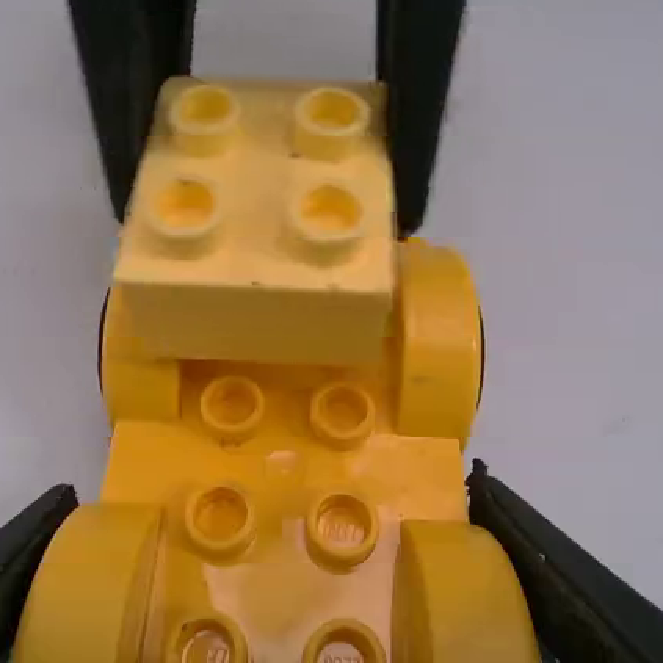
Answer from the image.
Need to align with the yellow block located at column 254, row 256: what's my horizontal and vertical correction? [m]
0.002 metres left and 0.044 metres up.
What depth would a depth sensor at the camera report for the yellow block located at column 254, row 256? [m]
0.074 metres.
